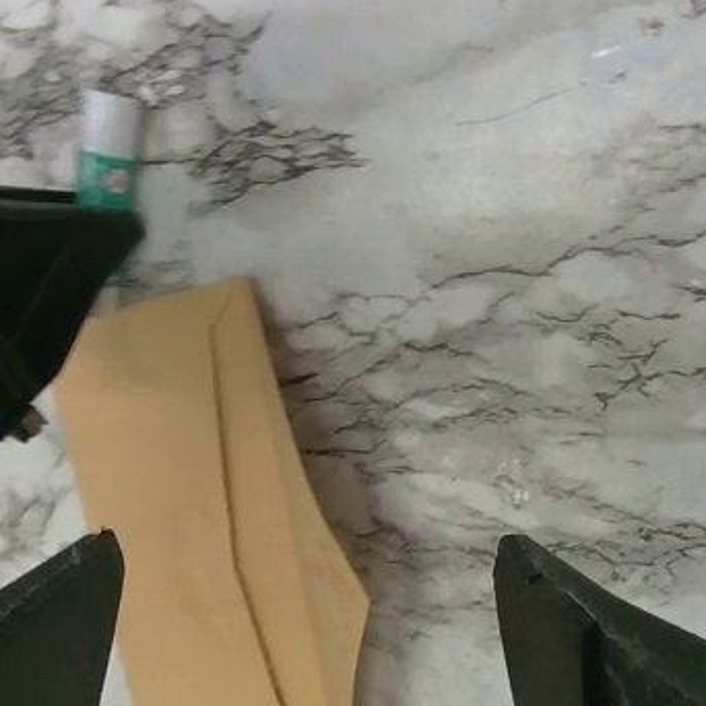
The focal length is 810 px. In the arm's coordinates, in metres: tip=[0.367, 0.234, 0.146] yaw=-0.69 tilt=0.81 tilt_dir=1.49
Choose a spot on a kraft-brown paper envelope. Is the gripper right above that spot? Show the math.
Kraft-brown paper envelope: at (244, 601)
Where the gripper would land: (528, 426)
Offset right in the image ≈ -0.115 m
Offset up in the image ≈ -0.084 m
Image right, in the arm's axes = (cos(yaw), sin(yaw)) = (cos(-0.69), sin(-0.69)) = (0.771, -0.637)
Image up, in the arm's axes = (-sin(yaw), cos(yaw)) = (0.637, 0.771)
Move = offset right × image right + offset up × image up = -0.115 × (0.771, -0.637) + (-0.084) × (0.637, 0.771) = (-0.142, 0.008) m
New position = tip + move = (0.367, 0.234) + (-0.142, 0.008) = (0.225, 0.242) m
Distance to move = √((-0.142)² + 0.008²) = 0.142 m
Lined up (within 0.02 m)? 0.142 ≥ 0.02, so no
